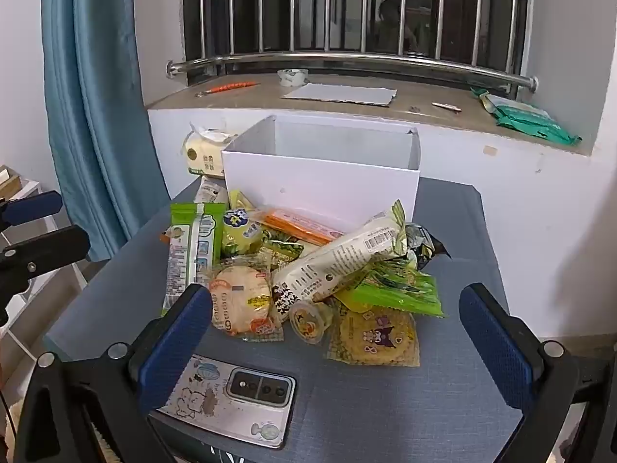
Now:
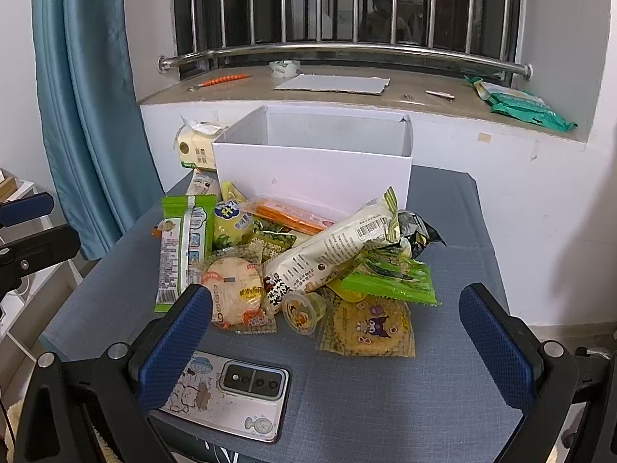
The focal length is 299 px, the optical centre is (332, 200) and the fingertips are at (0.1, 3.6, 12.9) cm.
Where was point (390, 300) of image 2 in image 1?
[396, 311]
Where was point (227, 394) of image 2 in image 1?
[234, 401]
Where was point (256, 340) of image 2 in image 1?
[263, 348]
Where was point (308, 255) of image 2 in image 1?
[317, 266]
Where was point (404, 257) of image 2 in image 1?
[410, 269]
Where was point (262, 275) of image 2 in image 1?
[271, 284]
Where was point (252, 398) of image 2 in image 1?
[259, 405]
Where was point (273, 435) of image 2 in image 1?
[279, 441]
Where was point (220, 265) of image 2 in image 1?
[229, 273]
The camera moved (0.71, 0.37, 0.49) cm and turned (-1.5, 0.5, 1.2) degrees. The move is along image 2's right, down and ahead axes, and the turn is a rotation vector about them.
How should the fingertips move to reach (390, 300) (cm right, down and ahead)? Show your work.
Same point in image 1: (396, 311)
Lens distortion: small
Without the rotation = (396, 311) rotated by (1.5, -0.5, -1.2) degrees = (395, 301)
Disparity in x = 395 - 390 = 5 px, too small to triangulate
Depth: about 30.1 cm
Right of the camera: about 6.1 cm
Down from the camera: about 10.6 cm
From the fingertips = (right, down, depth) - fingertips = (6.1, 10.6, 30.1) - (0.1, 3.6, 12.9) = (6.0, 7.0, 17.2) cm
Between the fingers? no
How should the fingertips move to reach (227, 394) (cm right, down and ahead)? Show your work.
Same point in image 1: (234, 401)
Lens distortion: too large to triangulate
Depth: about 21.2 cm
Right of the camera: about -9.4 cm
Down from the camera: about 17.2 cm
From the fingertips = (right, down, depth) - fingertips = (-9.4, 17.2, 21.2) - (0.1, 3.6, 12.9) = (-9.5, 13.6, 8.3) cm
Between the fingers? no
